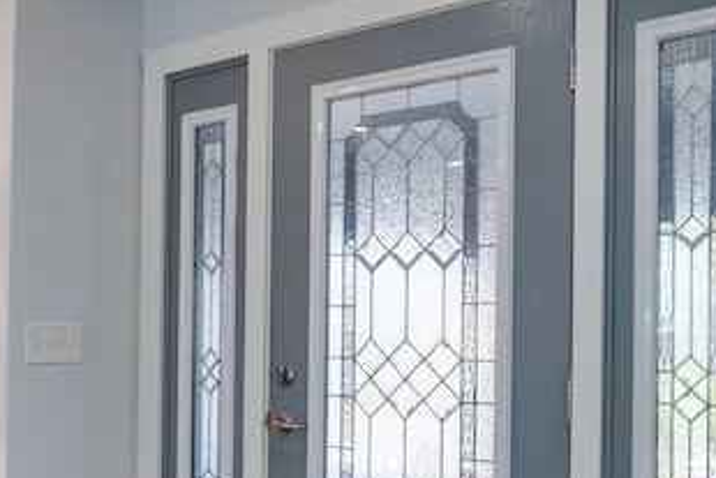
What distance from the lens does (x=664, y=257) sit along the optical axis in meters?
2.16

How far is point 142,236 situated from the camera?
2.95m

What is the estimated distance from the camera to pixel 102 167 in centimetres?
287

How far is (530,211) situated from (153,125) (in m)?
1.29

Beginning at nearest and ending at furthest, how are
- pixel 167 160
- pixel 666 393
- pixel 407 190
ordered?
pixel 666 393
pixel 407 190
pixel 167 160

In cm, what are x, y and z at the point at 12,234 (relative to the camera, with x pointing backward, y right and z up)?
(-256, -99, 2)

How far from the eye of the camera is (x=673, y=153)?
2.18 metres

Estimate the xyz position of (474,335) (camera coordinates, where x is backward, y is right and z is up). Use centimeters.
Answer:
(-237, 29, -25)

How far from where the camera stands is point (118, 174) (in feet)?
9.60

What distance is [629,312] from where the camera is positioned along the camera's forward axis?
217 centimetres

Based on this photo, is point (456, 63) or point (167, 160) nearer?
point (456, 63)

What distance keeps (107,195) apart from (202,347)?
1.88 ft

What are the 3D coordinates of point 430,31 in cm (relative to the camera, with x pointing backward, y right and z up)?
(-252, 18, 54)

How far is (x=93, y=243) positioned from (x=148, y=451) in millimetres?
688

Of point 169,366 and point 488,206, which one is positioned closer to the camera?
point 488,206

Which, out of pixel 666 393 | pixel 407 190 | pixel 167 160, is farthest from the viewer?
pixel 167 160

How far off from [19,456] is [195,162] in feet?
3.47

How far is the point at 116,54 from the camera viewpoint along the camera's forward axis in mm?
2960

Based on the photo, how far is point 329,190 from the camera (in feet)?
8.66

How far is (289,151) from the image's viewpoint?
2706 millimetres

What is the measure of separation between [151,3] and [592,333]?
1807 millimetres

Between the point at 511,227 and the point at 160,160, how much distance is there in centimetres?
120
